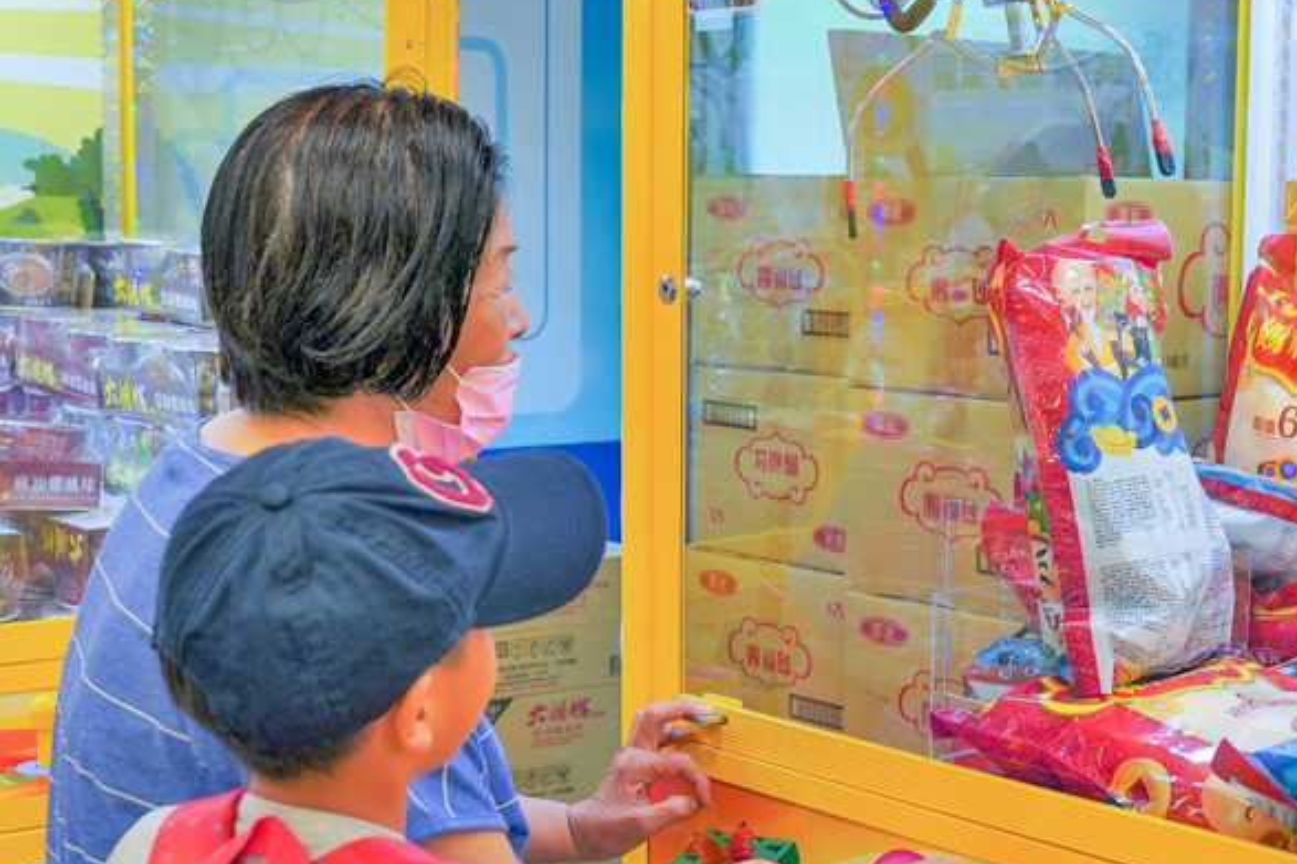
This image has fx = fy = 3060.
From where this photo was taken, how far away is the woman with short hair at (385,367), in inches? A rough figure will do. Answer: 75 in
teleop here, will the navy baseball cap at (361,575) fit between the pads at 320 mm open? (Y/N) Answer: Y
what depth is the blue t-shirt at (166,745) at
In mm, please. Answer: 1877 mm
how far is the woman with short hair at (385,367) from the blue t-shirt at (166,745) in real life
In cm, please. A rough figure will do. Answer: 27 cm
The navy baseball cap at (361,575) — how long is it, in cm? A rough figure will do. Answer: 26 cm
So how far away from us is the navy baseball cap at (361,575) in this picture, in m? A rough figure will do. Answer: 1.66 m
